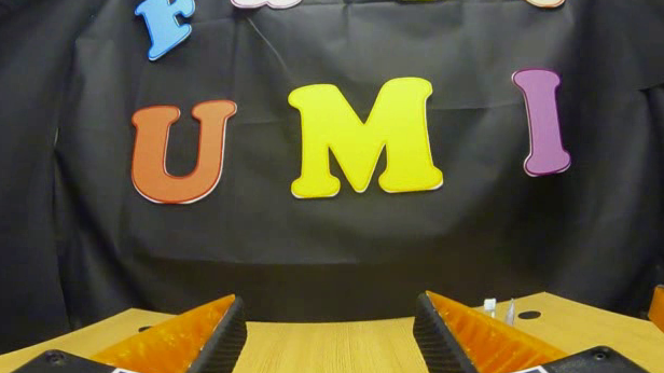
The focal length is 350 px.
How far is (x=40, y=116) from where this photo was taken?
22.42 inches

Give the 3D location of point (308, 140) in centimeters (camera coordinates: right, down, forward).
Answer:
(-4.2, -9.4, 61.8)

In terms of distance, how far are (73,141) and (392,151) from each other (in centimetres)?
68.7

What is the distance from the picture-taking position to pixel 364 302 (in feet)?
1.958

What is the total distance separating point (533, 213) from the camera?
1.929 ft

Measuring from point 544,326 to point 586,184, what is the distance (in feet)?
1.139

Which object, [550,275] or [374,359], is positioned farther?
[550,275]

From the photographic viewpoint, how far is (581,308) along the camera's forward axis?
46.6 cm

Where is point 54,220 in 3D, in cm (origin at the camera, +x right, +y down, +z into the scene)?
(-60.5, 10.1, 57.1)

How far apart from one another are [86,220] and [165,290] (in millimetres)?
246

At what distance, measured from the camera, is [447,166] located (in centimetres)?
60.7

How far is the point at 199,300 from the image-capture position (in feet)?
1.989

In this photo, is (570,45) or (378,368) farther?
(570,45)

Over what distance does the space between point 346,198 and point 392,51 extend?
1.126 feet

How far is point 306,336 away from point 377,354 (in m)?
0.132

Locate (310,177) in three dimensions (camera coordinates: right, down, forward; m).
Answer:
(-0.038, -0.018, 0.615)

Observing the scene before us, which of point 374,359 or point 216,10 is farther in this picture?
point 216,10

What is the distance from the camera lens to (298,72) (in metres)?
0.630

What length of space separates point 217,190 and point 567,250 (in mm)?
711

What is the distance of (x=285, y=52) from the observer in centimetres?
63.3

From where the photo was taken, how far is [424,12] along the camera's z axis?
2.072 ft
